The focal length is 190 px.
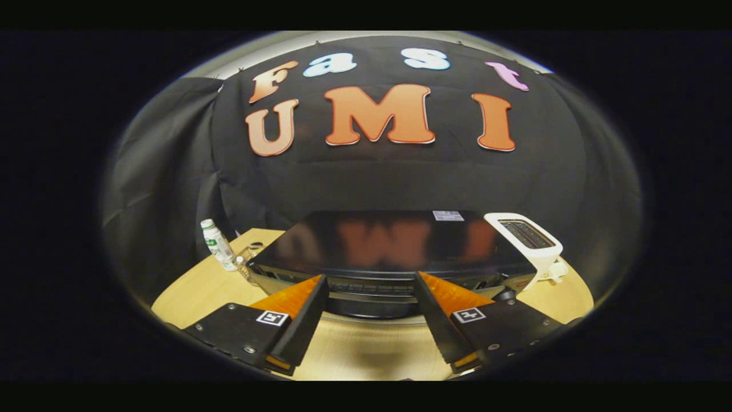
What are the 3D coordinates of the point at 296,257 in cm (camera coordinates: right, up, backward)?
(-9.8, -6.6, -22.9)

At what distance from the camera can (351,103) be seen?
56.1 cm

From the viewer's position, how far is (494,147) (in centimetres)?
53.4

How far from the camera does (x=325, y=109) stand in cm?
58.7

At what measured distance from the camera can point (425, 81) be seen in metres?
0.476

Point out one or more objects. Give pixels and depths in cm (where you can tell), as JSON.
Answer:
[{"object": "dark handle bar", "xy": [372, 308]}, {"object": "black toaster oven", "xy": [394, 243]}, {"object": "green cap", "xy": [206, 224]}, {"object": "wooden table", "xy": [366, 349], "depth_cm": 23.5}, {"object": "white two-slot toaster", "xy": [529, 238]}]

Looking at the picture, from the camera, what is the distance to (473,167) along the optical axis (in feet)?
1.916

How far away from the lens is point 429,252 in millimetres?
232

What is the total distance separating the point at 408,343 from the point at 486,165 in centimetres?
66.9

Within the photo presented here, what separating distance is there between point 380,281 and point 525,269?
0.188 meters

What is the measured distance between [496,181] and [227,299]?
970 millimetres

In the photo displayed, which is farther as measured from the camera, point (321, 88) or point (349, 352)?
point (321, 88)

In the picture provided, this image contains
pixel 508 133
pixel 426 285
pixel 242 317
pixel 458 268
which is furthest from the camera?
pixel 508 133

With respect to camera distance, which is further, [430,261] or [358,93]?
[358,93]

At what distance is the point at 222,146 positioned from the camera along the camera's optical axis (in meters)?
0.734

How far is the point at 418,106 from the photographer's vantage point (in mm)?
529

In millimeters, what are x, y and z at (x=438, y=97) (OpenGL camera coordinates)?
(237, 465, -501)

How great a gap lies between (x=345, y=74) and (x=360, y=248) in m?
0.708
